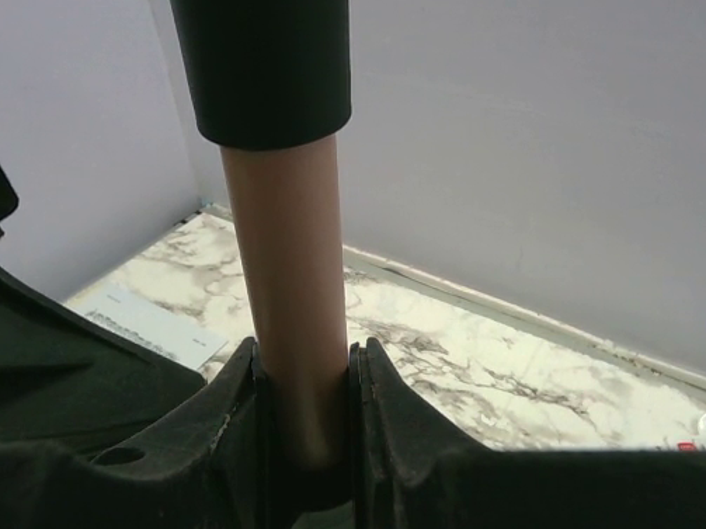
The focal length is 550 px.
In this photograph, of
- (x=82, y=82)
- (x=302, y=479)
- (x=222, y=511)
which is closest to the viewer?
(x=222, y=511)

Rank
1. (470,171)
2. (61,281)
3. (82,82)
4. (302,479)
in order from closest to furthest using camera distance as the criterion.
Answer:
(302,479) → (470,171) → (82,82) → (61,281)

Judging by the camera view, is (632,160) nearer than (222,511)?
No

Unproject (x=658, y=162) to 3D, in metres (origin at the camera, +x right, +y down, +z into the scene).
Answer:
(0.254, -0.085, 0.462)

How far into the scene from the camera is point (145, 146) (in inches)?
30.26

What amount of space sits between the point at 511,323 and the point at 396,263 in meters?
0.166

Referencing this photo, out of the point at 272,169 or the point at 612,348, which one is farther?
the point at 612,348

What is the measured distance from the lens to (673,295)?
52.3cm

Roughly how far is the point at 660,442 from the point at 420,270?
0.320 metres

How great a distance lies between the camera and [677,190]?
0.467 m

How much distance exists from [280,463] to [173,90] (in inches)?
29.73

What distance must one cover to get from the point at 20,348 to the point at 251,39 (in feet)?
0.412

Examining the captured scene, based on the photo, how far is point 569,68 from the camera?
0.459 metres

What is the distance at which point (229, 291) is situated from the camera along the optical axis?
67.3cm

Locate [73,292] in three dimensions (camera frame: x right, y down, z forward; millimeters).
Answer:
(-376, 38, 728)

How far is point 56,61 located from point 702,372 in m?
0.776

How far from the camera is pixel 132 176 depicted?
0.764m

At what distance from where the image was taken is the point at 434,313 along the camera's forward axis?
626mm

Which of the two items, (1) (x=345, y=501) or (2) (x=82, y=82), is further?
(2) (x=82, y=82)

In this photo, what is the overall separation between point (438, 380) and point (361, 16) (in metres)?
0.369

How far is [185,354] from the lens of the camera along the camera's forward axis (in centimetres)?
59.0

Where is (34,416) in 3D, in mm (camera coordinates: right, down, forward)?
(-82, 39, 138)

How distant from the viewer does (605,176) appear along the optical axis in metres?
0.494
